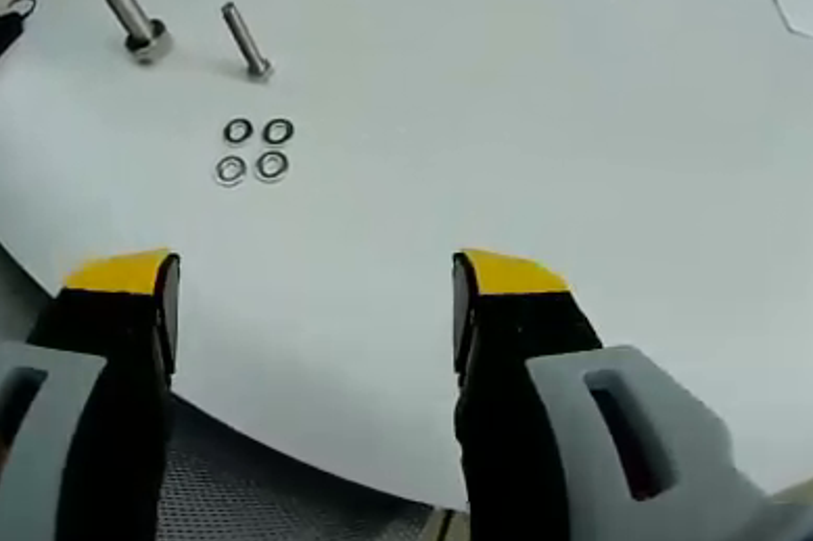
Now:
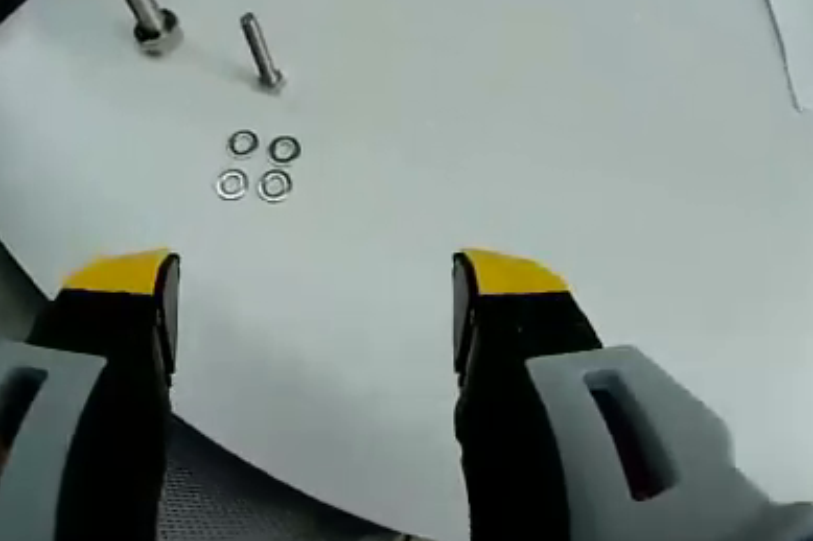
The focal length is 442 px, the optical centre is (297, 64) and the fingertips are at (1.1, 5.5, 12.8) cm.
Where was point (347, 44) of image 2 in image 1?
[330, 29]
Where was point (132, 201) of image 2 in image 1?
[133, 204]
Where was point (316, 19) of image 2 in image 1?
[298, 10]
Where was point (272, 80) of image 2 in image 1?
[260, 69]
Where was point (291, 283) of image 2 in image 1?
[294, 260]
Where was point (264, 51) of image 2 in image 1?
[250, 41]
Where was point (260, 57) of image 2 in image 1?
[246, 48]
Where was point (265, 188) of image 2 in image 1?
[262, 170]
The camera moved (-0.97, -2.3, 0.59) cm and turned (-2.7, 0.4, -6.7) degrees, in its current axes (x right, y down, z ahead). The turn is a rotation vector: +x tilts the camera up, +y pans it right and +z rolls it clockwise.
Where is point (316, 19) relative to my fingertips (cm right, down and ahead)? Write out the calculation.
Same point in image 1: (298, 10)
Lens distortion: small
Without the rotation = (298, 10) rotated by (2.7, -0.4, 6.7) degrees = (302, -11)
Disparity in y = -11 - 19 = -30 px
Pixels from centre = -11 - 64 = -75 px
Depth = (focal length * move down - pixels from centre * move ahead) / disparity = (442 * (-2.3) - (-75) * 0.59) / (-30) = (-1016.6 - (-44.25)) / (-30) = -972.35 / (-30) = 32.4 cm
Right of the camera = (x - centre x) * depth / focal length = (316 - 297) * 32.4 / 442 = 1.4 cm
Down from the camera = (y - centre y) * depth / focal length = (19 - 64) * 32.4 / 442 = -3.3 cm
From the fingertips = (right, down, depth) - fingertips = (1.4, -3.3, 32.4) - (1.1, 5.5, 12.8) = (0.3, -8.8, 19.6) cm
Between the fingers? no
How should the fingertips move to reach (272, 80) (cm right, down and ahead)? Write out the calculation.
Same point in image 1: (260, 69)
Lens distortion: small
Without the rotation = (260, 69) rotated by (2.7, -0.4, 6.7) degrees = (258, 44)
Disparity in y = 44 - 80 = -36 px
Pixels from centre = 44 - 64 = -20 px
Depth = (focal length * move down - pixels from centre * move ahead) / disparity = (442 * (-2.3) - (-20) * 0.59) / (-36) = (-1016.6 - (-11.8)) / (-36) = -1004.8 / (-36) = 27.9 cm
Right of the camera = (x - centre x) * depth / focal length = (272 - 297) * 27.9 / 442 = -1.6 cm
Down from the camera = (y - centre y) * depth / focal length = (80 - 64) * 27.9 / 442 = 1.0 cm
From the fingertips = (right, down, depth) - fingertips = (-1.6, 1.0, 27.9) - (1.1, 5.5, 12.8) = (-2.7, -4.5, 15.1) cm
Between the fingers? no
